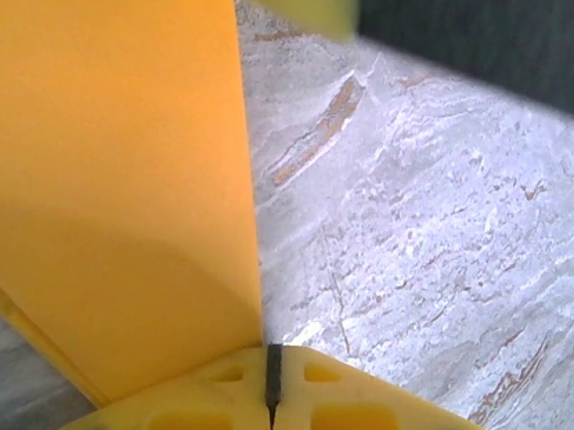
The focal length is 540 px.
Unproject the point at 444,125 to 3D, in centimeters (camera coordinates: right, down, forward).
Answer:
(3.3, -1.9, 11.5)

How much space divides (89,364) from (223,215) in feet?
0.089

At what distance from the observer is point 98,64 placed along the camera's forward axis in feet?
0.201

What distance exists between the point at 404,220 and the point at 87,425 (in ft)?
0.240

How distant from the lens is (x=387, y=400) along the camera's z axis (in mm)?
72

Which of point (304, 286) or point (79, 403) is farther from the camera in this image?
point (304, 286)

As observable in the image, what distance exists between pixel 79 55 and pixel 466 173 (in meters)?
0.094

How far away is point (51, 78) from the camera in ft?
0.191

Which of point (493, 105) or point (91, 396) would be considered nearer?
point (91, 396)

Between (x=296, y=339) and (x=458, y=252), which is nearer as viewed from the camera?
(x=296, y=339)

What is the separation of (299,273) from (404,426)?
36 mm

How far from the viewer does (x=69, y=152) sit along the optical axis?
6.2cm

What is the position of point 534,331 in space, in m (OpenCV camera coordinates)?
(0.080, 0.038, 0.183)

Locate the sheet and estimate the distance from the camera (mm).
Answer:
(62, 120), 60 mm

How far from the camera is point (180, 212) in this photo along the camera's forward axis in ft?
0.244

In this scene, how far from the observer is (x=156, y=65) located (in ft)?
0.217

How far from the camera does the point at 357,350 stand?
0.380ft

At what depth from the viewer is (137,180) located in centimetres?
6.9
